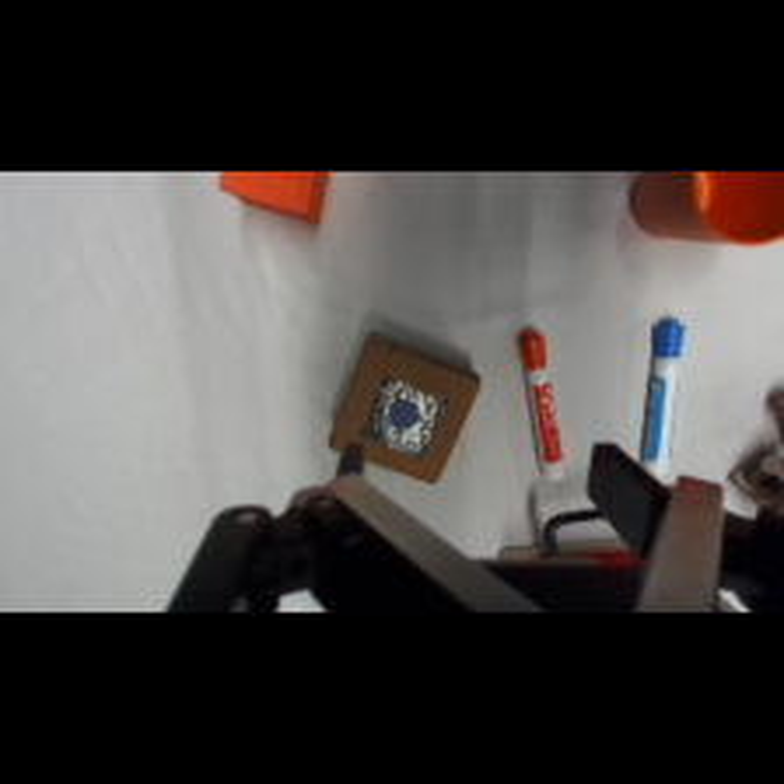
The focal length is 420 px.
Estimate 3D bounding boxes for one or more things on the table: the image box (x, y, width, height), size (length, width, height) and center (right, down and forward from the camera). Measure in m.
blue marker: [640, 318, 46, 158], [0.120, 0.021, 0.018], [0.212, 0.004, 0.335] m

